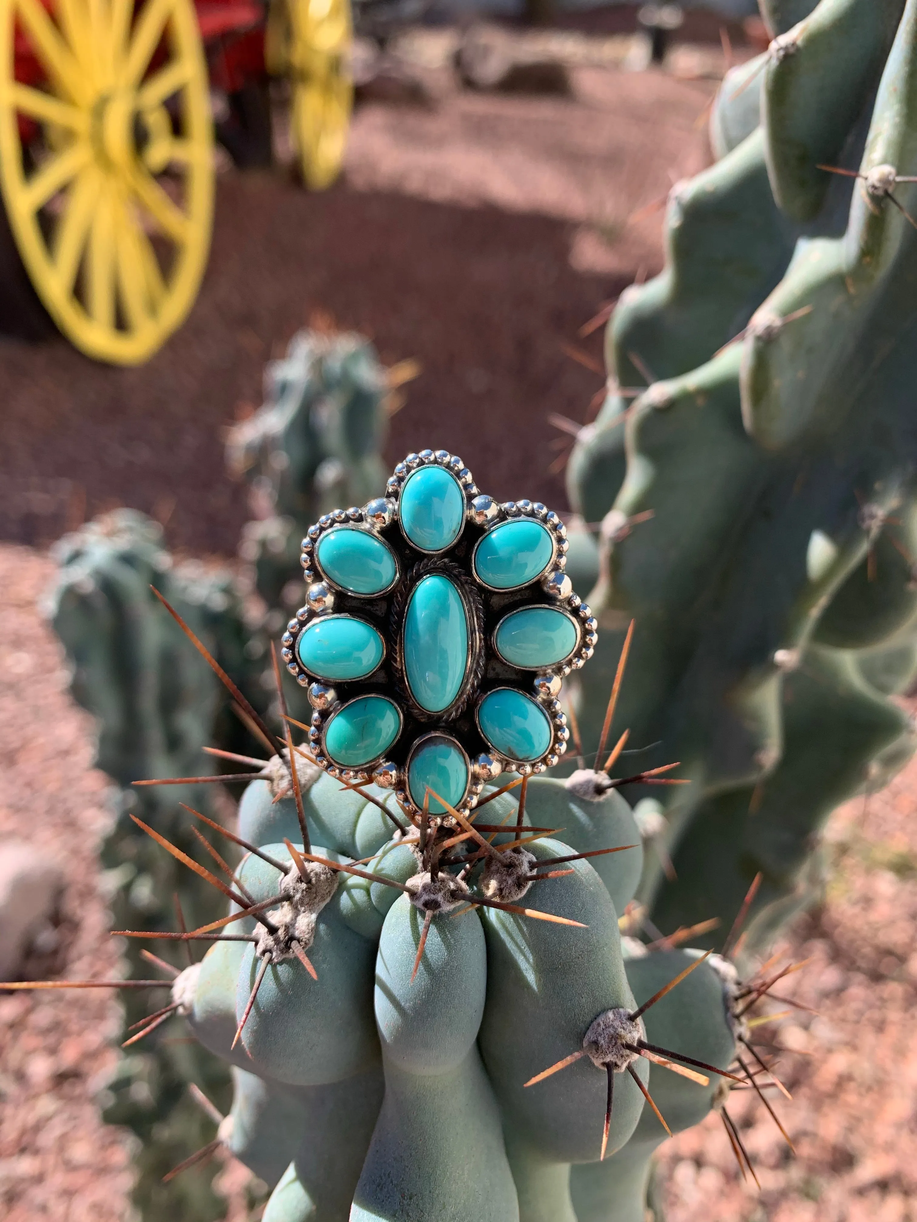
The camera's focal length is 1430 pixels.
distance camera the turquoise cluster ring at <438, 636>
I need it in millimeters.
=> 176 millimeters
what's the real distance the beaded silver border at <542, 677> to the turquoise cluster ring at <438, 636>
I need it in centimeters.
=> 1.7 centimeters
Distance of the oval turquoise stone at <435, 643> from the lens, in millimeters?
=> 176 millimeters
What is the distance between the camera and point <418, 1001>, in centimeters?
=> 16.7 centimeters
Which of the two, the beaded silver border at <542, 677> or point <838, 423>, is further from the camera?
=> Point <838, 423>
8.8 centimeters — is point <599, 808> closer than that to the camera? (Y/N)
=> N
